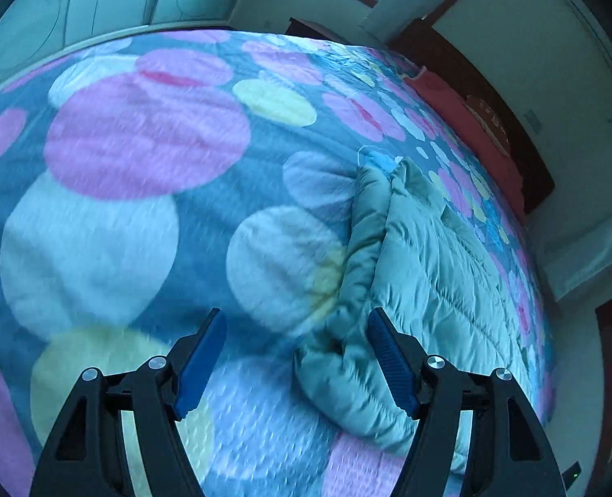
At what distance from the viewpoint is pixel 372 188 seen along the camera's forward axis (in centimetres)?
20.5

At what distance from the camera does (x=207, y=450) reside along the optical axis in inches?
3.55

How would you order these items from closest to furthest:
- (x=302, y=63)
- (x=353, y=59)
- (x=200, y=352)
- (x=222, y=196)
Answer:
(x=200, y=352) < (x=222, y=196) < (x=302, y=63) < (x=353, y=59)

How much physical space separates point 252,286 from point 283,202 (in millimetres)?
68

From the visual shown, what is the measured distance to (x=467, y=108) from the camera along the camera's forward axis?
0.919 meters

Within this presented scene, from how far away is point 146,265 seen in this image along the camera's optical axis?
0.114 meters

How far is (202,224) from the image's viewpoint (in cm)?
14.0

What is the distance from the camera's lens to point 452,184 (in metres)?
0.459

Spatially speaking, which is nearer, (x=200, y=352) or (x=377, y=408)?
(x=200, y=352)

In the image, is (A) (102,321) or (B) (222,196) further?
(B) (222,196)

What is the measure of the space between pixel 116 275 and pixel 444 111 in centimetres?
130.0

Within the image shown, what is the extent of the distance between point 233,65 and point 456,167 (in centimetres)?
59.5

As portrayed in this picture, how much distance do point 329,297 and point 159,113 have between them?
0.636 feet

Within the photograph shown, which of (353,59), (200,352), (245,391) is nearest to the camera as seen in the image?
(200,352)

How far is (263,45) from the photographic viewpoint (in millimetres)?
328

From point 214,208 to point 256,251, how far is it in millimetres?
38

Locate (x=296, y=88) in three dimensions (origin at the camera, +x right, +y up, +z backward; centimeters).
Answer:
(-1.2, 21.5, -28.8)

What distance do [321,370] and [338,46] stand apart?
84.8 centimetres

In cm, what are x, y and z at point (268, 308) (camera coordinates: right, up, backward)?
(-2.1, -3.5, -14.2)

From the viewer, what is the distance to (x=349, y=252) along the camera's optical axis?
17.7cm

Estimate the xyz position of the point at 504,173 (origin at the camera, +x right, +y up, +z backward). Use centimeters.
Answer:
(102.3, 38.6, -95.5)

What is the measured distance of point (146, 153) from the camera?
0.450ft

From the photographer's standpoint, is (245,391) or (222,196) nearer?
(245,391)
